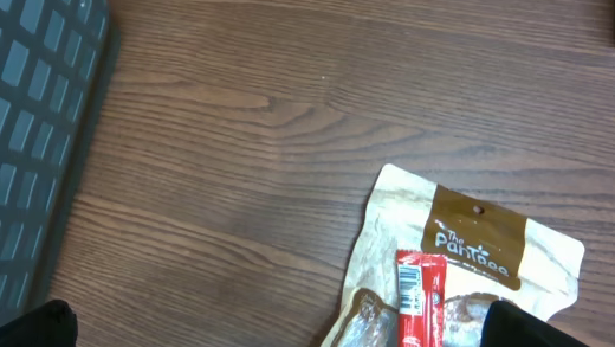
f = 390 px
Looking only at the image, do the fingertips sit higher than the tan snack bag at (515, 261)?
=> No.
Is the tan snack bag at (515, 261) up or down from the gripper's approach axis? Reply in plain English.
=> It's down.
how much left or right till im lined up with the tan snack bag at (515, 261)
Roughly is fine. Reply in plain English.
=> For the tan snack bag: 7 in right.
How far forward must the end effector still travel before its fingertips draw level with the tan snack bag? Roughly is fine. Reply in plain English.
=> 6 in more.
